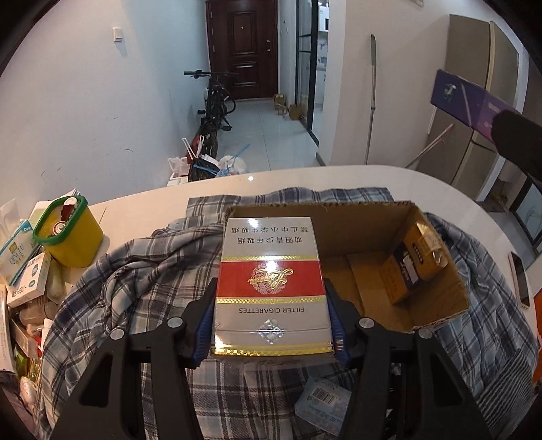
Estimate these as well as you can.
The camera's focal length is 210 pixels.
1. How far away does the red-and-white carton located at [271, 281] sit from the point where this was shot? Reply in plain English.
The range from the camera to the red-and-white carton located at [271, 281] is 0.3 feet.
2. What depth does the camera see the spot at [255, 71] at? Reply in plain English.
The distance between the lens and the spot at [255, 71] is 9.7 feet.
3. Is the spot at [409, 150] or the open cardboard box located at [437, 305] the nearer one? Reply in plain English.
Of the spot at [409, 150] and the open cardboard box located at [437, 305], nearest the camera position is the open cardboard box located at [437, 305].
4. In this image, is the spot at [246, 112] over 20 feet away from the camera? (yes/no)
No
